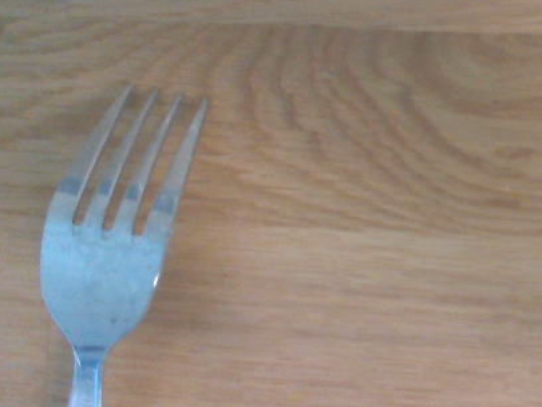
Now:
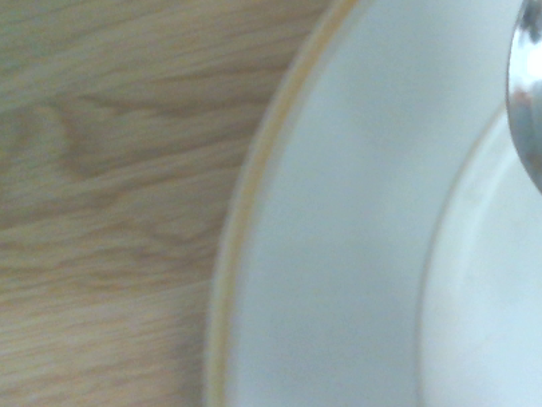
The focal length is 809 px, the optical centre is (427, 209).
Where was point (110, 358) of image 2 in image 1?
out of view
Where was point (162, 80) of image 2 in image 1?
out of view
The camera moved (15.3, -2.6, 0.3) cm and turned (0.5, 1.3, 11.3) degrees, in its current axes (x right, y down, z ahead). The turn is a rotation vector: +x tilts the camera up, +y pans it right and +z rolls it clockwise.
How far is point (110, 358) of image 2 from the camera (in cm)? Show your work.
Same point in image 1: out of view, so can't triangulate
Depth ≈ 19.5 cm
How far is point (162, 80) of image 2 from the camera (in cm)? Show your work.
Same point in image 1: out of view, so can't triangulate
Depth ≈ 19.9 cm
